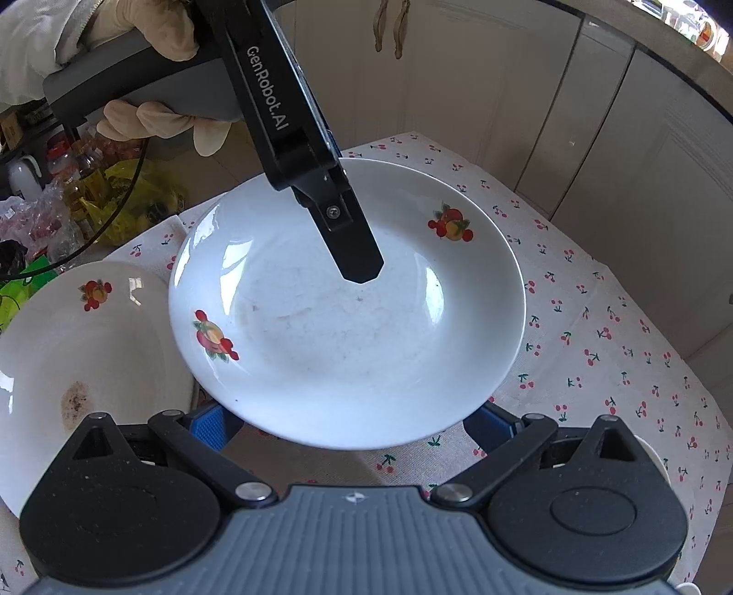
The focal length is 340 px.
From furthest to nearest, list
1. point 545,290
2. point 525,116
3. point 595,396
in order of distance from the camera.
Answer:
1. point 525,116
2. point 545,290
3. point 595,396

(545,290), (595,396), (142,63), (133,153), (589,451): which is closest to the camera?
(589,451)

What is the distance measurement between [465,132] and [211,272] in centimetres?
59.5

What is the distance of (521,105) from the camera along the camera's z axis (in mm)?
440

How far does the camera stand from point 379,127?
72.3cm

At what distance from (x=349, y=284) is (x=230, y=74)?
4.44 inches

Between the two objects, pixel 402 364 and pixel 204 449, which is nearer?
pixel 204 449

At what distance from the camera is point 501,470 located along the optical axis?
62mm

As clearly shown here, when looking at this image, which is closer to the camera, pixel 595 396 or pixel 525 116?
pixel 595 396

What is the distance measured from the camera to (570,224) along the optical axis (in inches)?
19.35

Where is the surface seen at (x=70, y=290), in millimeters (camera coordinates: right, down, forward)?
(-201, -16, 179)

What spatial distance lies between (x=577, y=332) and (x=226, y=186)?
1216mm

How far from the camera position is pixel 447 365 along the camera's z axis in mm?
140

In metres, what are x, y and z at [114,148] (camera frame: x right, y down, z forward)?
(-0.957, -0.659, 0.987)

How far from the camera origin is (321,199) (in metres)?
0.112

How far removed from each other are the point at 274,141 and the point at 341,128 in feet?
2.859

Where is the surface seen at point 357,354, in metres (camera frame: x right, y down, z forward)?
(0.001, 0.018, 0.150)

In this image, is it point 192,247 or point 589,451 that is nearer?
point 589,451

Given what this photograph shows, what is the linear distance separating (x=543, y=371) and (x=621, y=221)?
40.1cm

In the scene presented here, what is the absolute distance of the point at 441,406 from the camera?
0.390 ft

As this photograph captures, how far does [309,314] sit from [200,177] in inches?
49.90

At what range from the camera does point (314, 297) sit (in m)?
0.164

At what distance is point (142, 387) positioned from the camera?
0.561 feet
